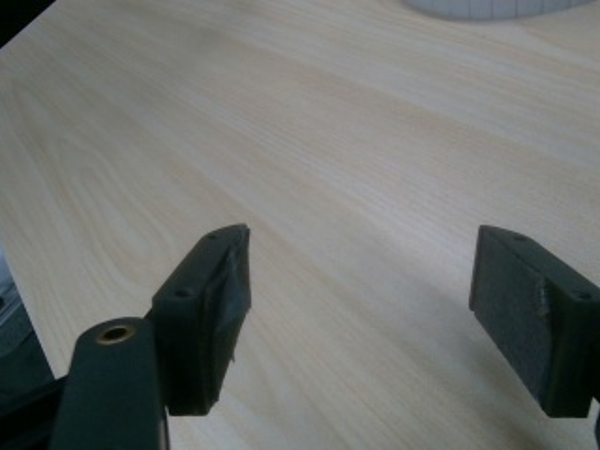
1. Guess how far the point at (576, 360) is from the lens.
0.067 m.
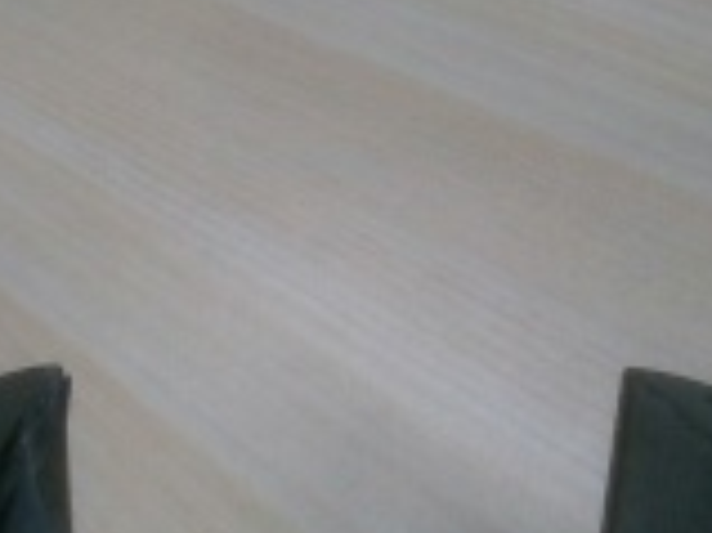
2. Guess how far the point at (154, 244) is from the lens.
0.189 m.
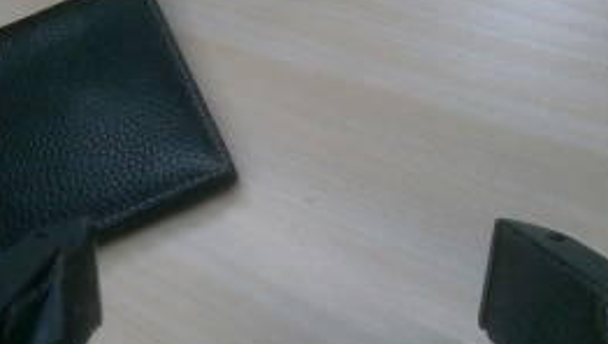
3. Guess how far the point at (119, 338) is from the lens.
0.138 m.
